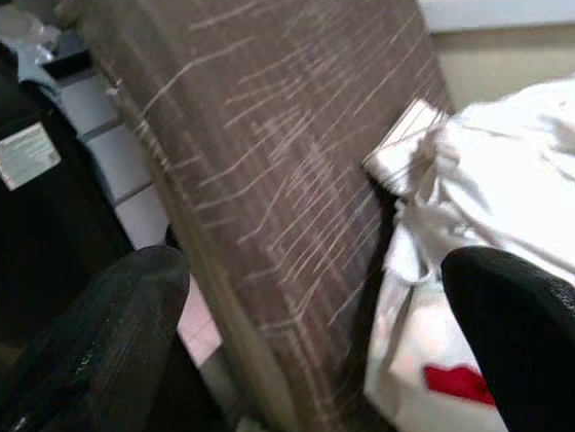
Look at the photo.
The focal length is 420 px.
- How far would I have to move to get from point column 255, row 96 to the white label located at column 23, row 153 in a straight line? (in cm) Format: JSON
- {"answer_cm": 28.4}
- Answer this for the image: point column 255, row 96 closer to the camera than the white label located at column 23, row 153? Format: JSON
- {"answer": true}
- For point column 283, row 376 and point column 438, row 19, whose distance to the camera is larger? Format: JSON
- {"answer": "point column 438, row 19"}
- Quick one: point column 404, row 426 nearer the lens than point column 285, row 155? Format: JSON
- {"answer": true}
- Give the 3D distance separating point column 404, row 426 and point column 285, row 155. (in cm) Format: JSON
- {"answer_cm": 20.2}
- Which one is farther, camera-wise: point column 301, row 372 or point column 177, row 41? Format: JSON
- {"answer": "point column 301, row 372"}
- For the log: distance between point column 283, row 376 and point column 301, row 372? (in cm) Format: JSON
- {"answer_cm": 2.2}
